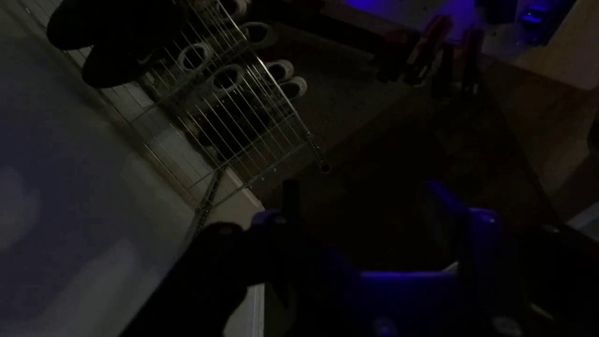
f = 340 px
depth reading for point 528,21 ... 53 cm.
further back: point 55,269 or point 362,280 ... Point 55,269.
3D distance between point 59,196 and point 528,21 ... 87 cm.
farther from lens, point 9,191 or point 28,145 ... Point 28,145.
